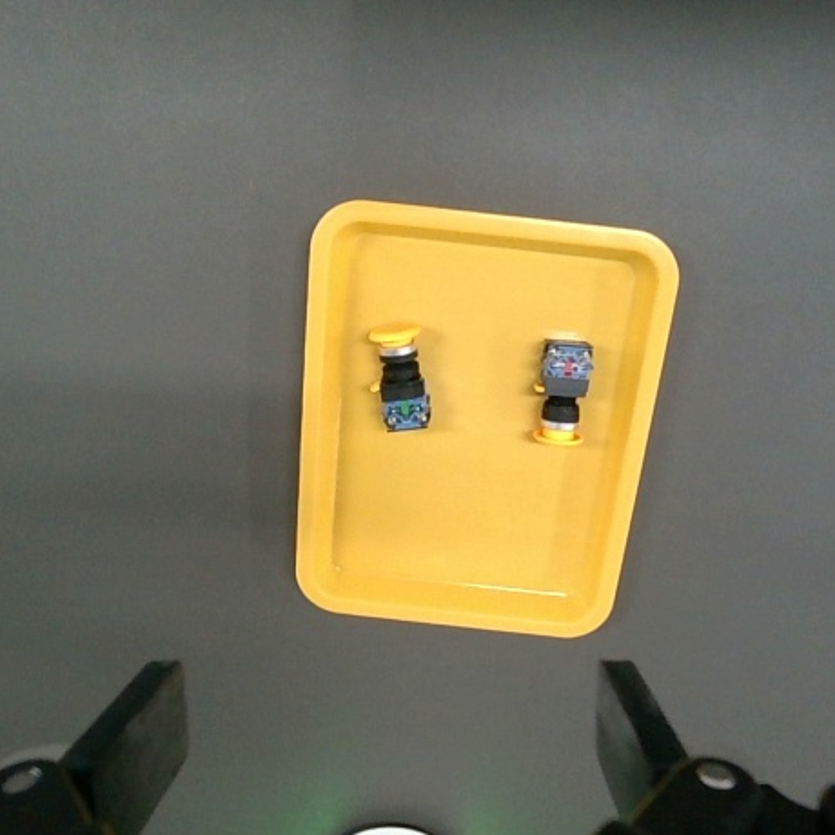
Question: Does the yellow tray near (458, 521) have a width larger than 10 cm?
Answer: yes

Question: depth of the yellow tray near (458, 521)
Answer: The depth is 59 cm.

